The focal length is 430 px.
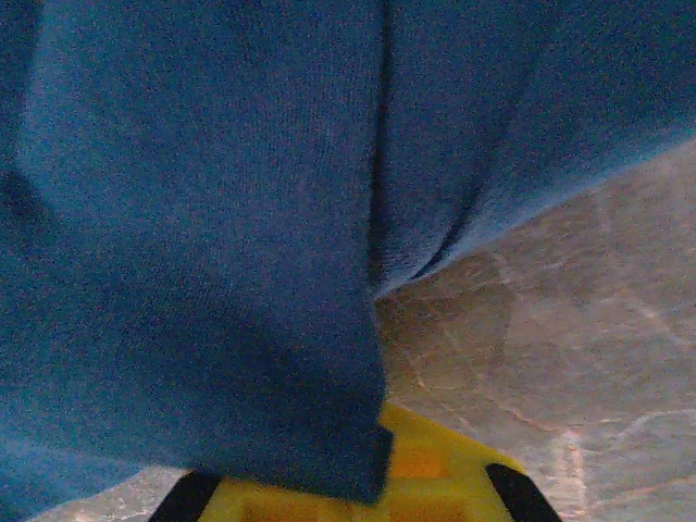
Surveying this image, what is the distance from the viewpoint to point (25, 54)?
0.074 meters

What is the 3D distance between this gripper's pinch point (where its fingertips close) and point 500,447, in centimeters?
3.4

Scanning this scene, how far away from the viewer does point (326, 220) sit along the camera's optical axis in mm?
70

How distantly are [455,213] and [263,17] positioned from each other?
1.60 inches

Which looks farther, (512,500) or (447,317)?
(447,317)

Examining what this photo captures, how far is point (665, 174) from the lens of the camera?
0.060 meters

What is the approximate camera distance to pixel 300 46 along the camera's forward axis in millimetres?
62

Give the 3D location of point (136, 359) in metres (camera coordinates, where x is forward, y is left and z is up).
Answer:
(0.081, 0.041, -0.019)

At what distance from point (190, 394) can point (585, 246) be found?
0.073 metres

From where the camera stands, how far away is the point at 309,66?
6.3 cm

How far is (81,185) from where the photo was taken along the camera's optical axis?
80 millimetres

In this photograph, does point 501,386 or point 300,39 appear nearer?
point 300,39

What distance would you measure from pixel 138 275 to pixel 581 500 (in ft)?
0.353

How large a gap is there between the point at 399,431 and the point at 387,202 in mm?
40

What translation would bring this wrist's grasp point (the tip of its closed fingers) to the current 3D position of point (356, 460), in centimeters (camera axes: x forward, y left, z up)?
(-2.9, 0.0, 0.4)

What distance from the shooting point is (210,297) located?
0.078 meters

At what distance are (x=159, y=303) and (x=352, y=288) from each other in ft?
0.125

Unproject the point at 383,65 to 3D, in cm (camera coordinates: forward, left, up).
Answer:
(6.1, -0.4, 2.7)

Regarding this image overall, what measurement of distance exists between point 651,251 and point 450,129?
0.037 m

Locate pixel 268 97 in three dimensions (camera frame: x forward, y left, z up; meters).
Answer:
(0.066, 0.013, 0.025)

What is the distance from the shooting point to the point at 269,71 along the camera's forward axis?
0.065 m

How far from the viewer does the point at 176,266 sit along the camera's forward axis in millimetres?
79

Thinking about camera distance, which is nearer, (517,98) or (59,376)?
(517,98)

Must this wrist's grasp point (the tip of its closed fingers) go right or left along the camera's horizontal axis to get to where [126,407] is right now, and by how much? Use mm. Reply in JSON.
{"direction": "left", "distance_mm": 43}
